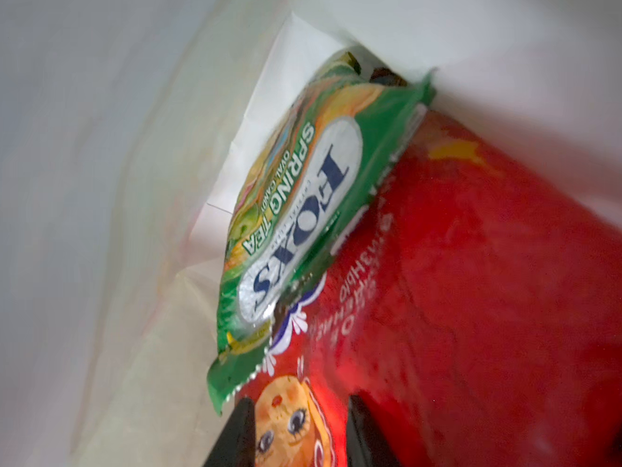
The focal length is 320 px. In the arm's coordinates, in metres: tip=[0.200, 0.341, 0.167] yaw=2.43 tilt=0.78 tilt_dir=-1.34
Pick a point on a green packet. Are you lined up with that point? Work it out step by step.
Green packet: pixel (336, 144)
Going straight down, the gripper lands at: (318, 391)
Offset right in the picture ≈ -0.013 m, after correcting for the viewing angle (in raw pixels, the point is right of the landing spot)
Offset up in the picture ≈ 0.083 m
Picture right, in the arm's axes = (cos(yaw), sin(yaw)) = (cos(2.43), sin(2.43)) = (-0.757, 0.653)
Picture up, in the arm's axes = (-sin(yaw), cos(yaw)) = (-0.653, -0.757)
Move = offset right × picture right + offset up × picture up = -0.013 × (-0.757, 0.653) + 0.083 × (-0.653, -0.757) = (-0.044, -0.071) m
Target = tip + move = (0.200, 0.341) + (-0.044, -0.071) = (0.156, 0.270) m
Length of the move = √((-0.044)² + (-0.071)²) = 0.084 m
Lined up (within 0.02 m)? 0.084 ≥ 0.02, so no
